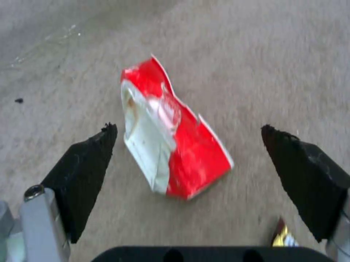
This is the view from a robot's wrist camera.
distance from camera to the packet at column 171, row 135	18 cm
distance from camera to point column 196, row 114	25 cm
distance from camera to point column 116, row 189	22 cm
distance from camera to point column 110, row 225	20 cm
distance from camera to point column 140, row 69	22 cm
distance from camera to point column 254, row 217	21 cm
